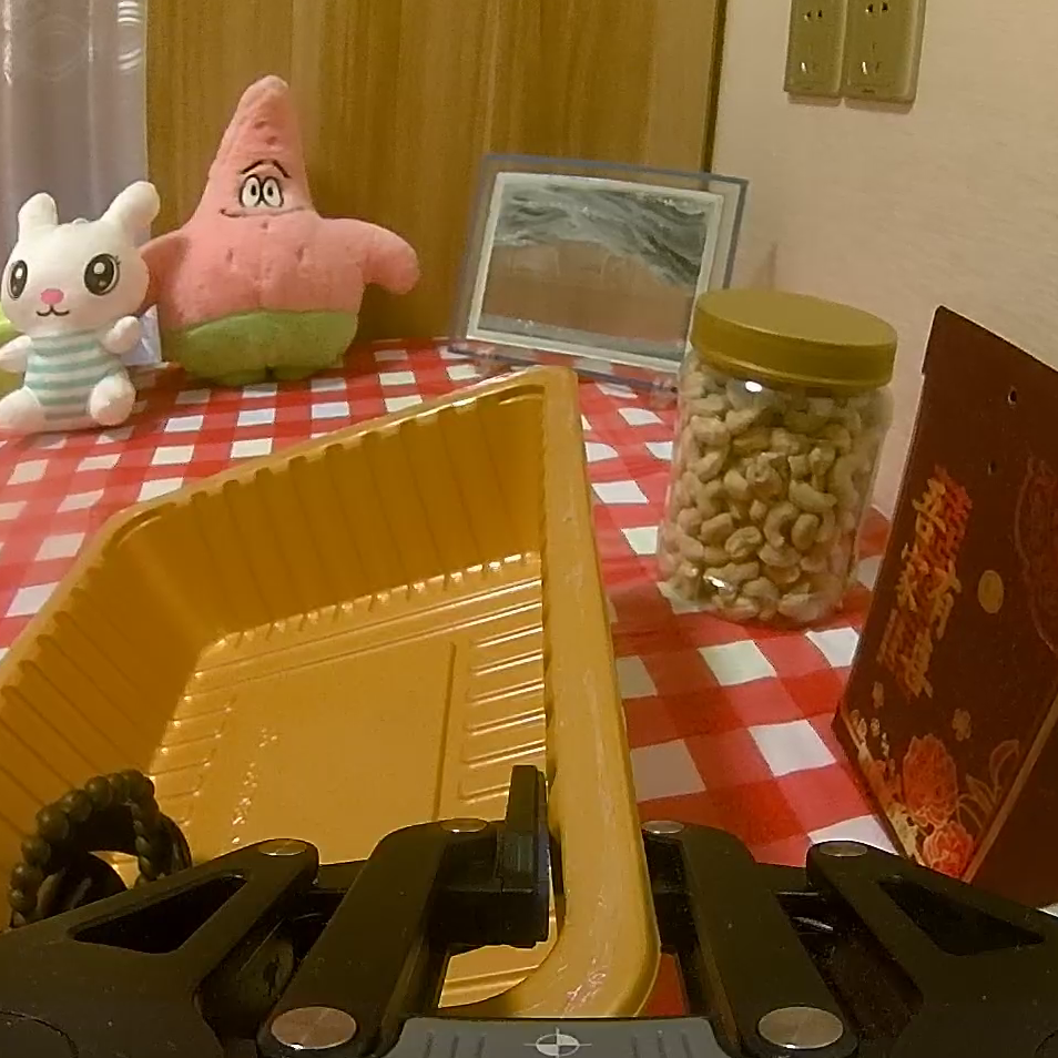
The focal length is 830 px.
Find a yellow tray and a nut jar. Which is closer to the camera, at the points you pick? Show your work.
Yellow tray: pixel (333, 641), depth ~ 29.3 cm
Nut jar: pixel (782, 425), depth ~ 33.4 cm
Depths: 29.3 < 33.4
Closer: yellow tray
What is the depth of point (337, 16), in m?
0.545
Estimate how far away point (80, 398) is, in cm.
51.1
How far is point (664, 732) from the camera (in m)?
0.311
